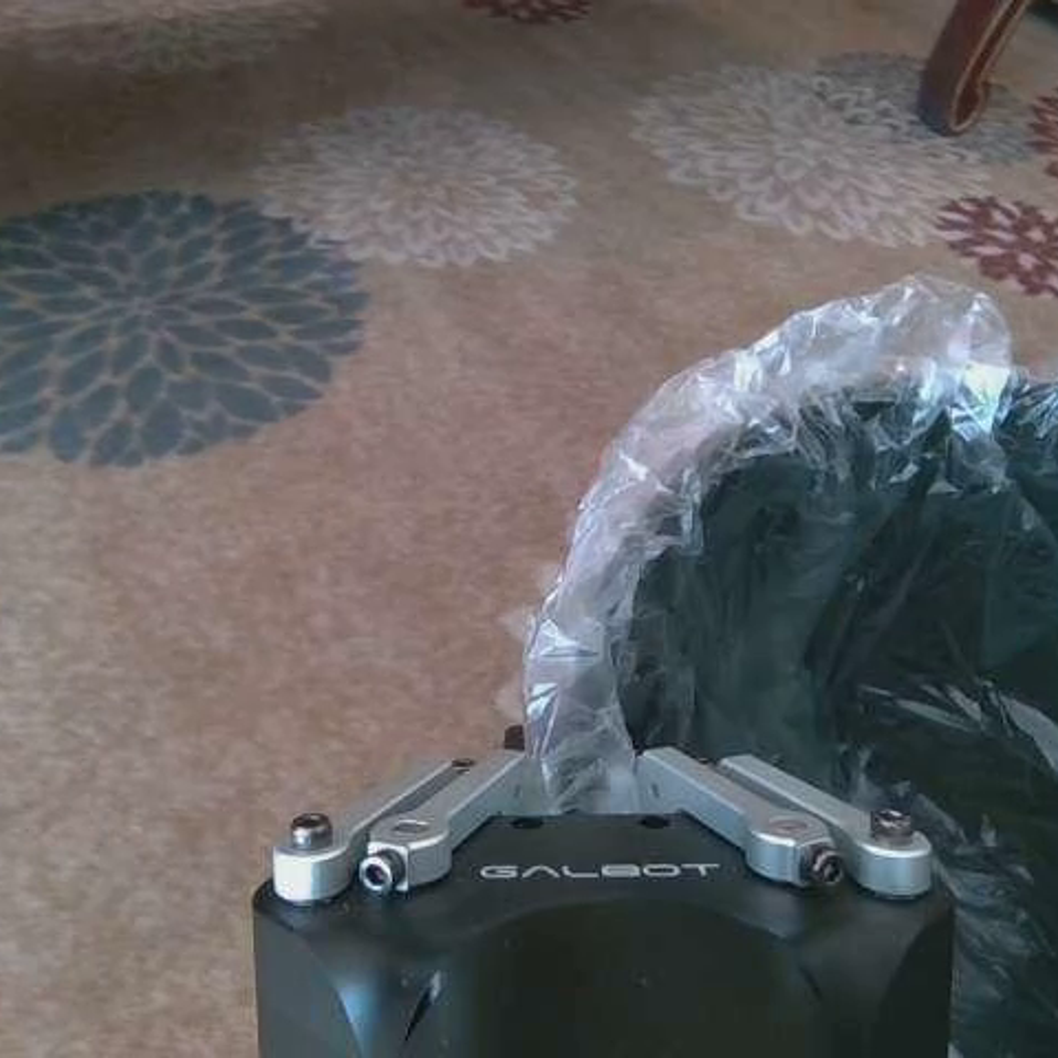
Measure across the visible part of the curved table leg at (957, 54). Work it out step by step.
Real span ≈ 7.9 cm
Opposite edges: (934, 44), (991, 69)
Span in pixels = sqrt((991 - 934)^2 + (69 - 44)^2) = 62 px
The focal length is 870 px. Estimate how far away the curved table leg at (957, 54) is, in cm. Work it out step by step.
Depth = focal length * real span / span in pixels = 870 * 7.9 / 62 = 110.9 cm
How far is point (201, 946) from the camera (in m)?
0.430
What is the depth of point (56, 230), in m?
0.795
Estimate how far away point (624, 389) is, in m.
0.739
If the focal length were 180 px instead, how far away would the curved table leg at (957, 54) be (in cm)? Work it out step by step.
Depth = focal length * real span / span in pixels = 180 * 7.9 / 62 = 22.9 cm
